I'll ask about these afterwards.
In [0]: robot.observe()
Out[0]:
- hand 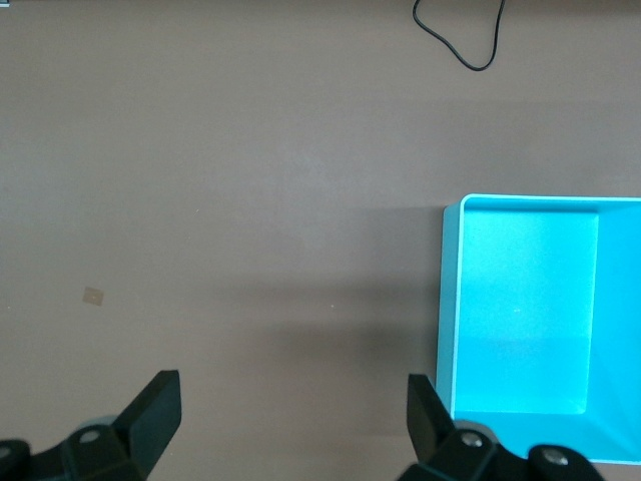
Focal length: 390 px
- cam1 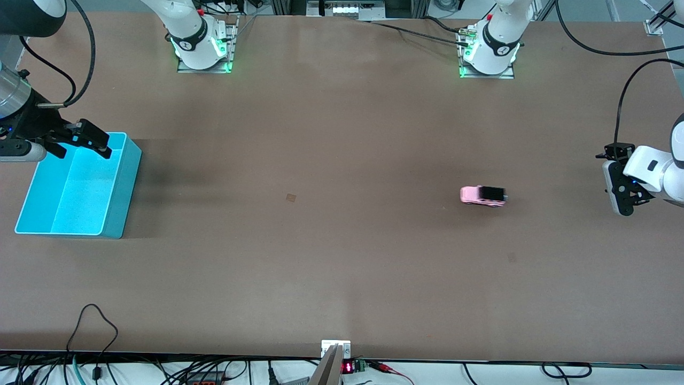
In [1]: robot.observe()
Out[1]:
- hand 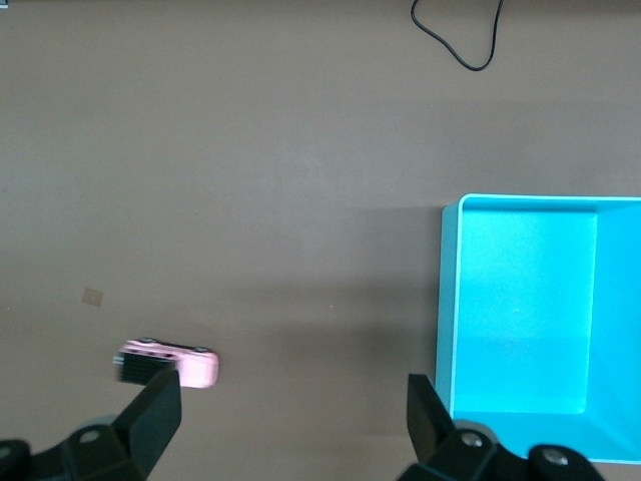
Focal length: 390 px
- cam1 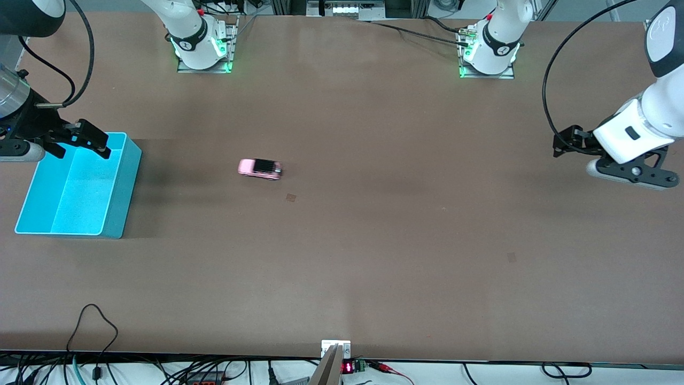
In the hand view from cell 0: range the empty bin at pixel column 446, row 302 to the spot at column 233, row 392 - 331 mm
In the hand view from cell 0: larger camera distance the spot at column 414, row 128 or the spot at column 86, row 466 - the spot at column 414, row 128
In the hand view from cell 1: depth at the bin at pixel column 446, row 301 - 504 mm
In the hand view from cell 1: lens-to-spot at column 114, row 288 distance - 563 mm
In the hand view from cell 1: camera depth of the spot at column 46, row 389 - 574 mm
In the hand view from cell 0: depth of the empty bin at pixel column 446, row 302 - 517 mm
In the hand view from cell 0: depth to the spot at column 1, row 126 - 552 mm
